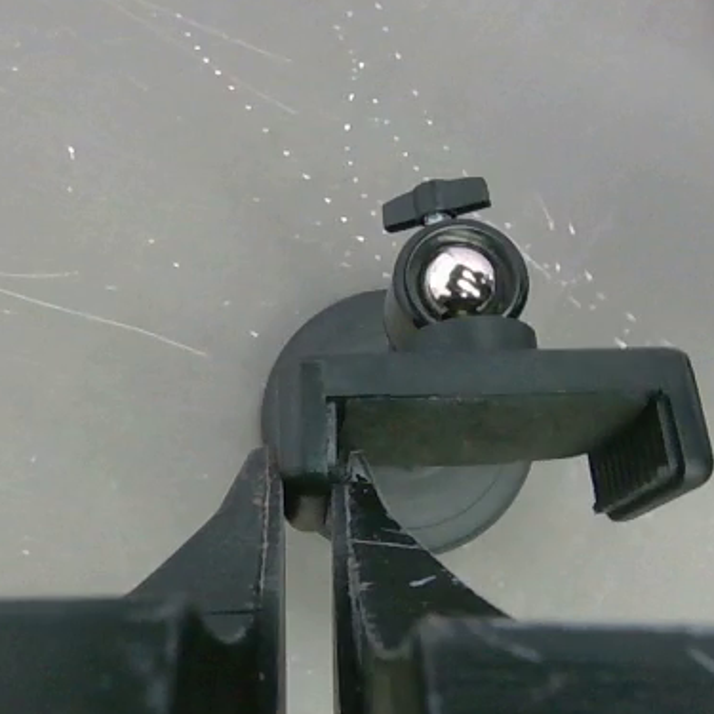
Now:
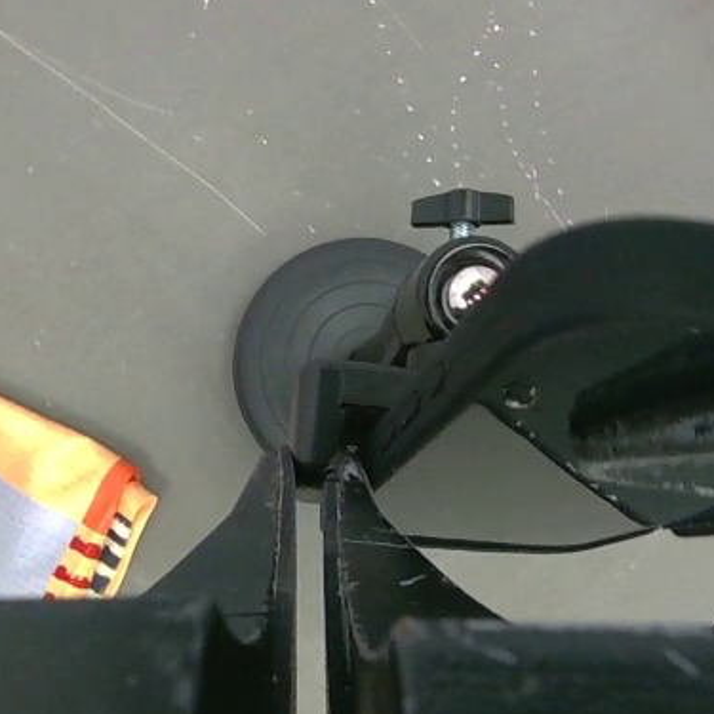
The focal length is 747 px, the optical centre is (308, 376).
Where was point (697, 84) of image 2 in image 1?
[580, 40]
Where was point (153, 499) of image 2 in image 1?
hidden
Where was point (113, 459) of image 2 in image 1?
hidden
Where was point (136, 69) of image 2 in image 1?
[27, 243]
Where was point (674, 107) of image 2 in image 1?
[566, 71]
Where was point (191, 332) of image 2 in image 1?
[173, 482]
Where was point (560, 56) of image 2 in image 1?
[434, 66]
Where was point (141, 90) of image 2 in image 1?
[40, 262]
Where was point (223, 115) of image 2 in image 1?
[127, 254]
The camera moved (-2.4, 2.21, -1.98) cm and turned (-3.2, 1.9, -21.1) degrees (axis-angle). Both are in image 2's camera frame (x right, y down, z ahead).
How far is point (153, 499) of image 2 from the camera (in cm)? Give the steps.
Same point in image 1: hidden, so can't triangulate
Depth by eye: about 30.8 cm
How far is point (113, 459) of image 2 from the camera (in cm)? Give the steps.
Same point in image 1: hidden, so can't triangulate
Depth by eye: about 30.7 cm
